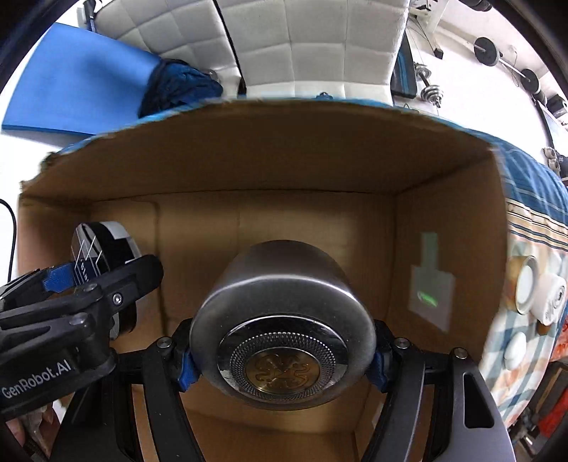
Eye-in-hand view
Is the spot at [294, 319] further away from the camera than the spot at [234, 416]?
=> No.
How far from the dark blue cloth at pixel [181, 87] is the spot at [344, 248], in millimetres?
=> 598 millimetres
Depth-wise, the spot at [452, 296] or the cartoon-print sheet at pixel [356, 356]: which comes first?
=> I don't see any cartoon-print sheet in this image.
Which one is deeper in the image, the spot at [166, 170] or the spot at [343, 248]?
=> Probably the spot at [343, 248].
